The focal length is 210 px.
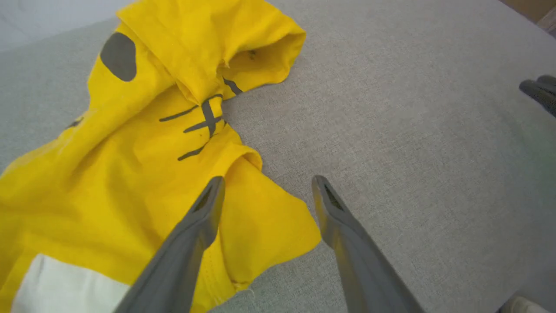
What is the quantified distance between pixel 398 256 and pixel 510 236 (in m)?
0.113

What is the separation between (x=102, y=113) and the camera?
0.138 meters

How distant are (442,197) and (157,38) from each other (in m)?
0.250

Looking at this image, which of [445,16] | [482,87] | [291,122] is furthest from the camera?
[445,16]

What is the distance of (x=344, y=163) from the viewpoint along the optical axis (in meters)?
0.176

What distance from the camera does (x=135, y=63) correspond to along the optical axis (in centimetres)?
14.9

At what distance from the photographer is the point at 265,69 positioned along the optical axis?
0.672 ft

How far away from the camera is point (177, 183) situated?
0.155 metres

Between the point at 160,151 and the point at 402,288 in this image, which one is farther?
the point at 160,151

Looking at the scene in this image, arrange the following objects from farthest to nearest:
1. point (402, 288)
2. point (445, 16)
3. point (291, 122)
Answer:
point (445, 16), point (291, 122), point (402, 288)

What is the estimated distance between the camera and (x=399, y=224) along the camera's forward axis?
0.536ft

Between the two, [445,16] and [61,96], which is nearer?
[61,96]

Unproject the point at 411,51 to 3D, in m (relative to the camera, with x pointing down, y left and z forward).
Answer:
(-0.124, -0.167, 0.255)

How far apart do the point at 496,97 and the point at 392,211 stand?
0.210m

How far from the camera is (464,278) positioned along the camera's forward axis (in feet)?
0.512

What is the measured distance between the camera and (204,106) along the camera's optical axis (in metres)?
0.165

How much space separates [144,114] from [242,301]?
14.9 cm

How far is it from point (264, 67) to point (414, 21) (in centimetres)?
24.8

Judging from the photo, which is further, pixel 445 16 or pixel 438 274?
pixel 445 16

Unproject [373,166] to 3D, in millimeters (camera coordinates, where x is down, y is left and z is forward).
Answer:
(12, -82, 178)

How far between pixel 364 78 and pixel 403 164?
0.098m

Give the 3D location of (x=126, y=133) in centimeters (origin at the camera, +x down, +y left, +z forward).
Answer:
(-1.4, 10.8, 15.3)

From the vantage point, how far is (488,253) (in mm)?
165
